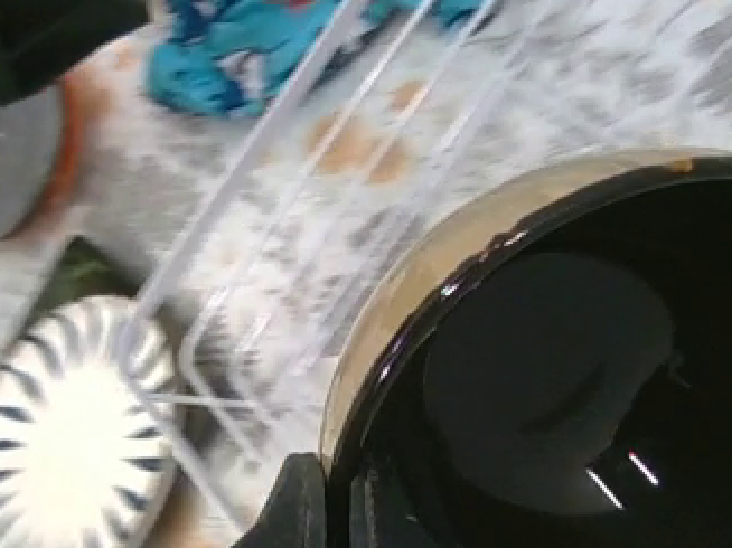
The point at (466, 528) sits eighteen centimetres from the camera.
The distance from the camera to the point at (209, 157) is fifty-eight centimetres.
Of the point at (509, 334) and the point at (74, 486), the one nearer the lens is the point at (509, 334).
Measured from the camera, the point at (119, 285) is fifty-six centimetres away.
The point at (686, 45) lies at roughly forty-one centimetres from the camera.
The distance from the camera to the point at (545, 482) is nineteen centimetres.
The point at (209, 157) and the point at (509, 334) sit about forty-three centimetres from each other.
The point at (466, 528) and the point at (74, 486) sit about forty centimetres from each other.
